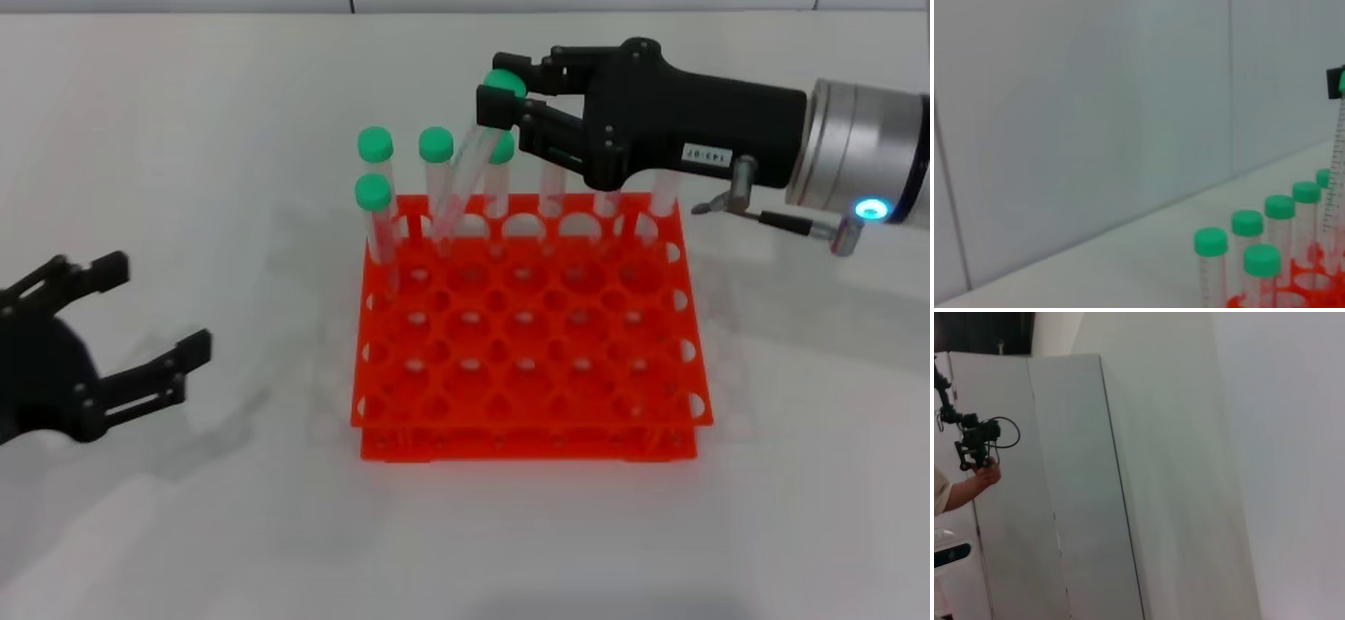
How far from the camera would you say pixel 1035,9 is? Round it.

51 cm or so.

How do pixel 1121,79 and pixel 938,293 compare, which is closer to the camera?

Pixel 938,293 is nearer.

In this image, is pixel 1040,98 over 28 cm away from the camera? Yes or no?

yes

in the picture how much farther away pixel 1313,94 is than pixel 940,290
Round it.

It's 33 cm farther away.

Could you estimate how far pixel 1090,50 is from the camera? Round it.

Pixel 1090,50 sits about 56 cm away.

